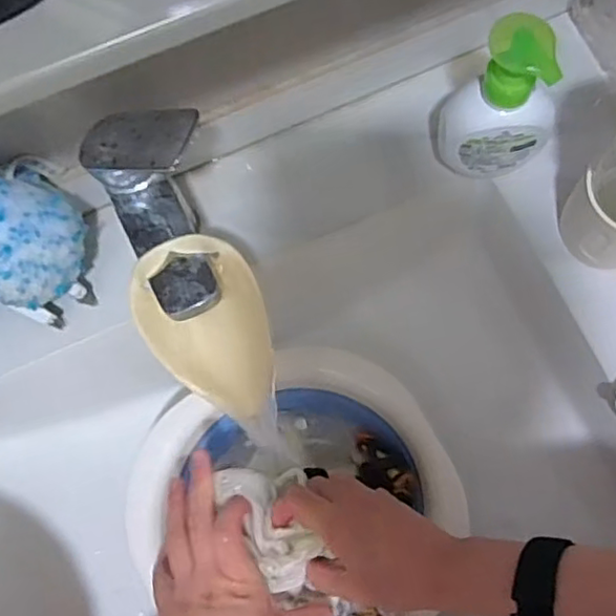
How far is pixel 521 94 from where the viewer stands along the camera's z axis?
45.8 centimetres

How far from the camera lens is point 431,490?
0.55m

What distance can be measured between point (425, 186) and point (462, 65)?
0.11 m

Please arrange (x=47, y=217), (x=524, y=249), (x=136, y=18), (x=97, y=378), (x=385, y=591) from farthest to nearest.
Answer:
(x=97, y=378), (x=524, y=249), (x=47, y=217), (x=385, y=591), (x=136, y=18)

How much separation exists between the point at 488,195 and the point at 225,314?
0.850 feet

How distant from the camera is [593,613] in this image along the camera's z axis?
13.09 inches

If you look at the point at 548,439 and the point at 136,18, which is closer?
the point at 136,18

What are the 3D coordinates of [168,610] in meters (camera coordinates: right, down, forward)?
(-0.097, 0.215, 0.460)

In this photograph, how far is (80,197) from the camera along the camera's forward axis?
570 millimetres

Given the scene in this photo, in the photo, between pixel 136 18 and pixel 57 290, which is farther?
pixel 57 290

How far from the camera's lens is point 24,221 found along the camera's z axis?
477 millimetres

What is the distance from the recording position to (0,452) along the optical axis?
63.0cm

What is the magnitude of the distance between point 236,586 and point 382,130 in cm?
39.1

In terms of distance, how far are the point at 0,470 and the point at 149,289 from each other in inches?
11.84

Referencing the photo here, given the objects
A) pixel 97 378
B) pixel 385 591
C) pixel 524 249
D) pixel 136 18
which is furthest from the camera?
pixel 97 378

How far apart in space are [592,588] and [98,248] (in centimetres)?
46.2

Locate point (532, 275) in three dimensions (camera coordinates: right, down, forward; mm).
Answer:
(202, -28, 564)

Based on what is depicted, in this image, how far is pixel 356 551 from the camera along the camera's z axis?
1.355ft

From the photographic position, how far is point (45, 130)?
1.713 feet

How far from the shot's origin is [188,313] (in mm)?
437

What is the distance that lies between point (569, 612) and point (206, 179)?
444 millimetres

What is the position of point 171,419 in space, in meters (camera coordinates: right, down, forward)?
(-0.118, 0.101, 0.586)

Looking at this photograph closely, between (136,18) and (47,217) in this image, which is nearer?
(136,18)
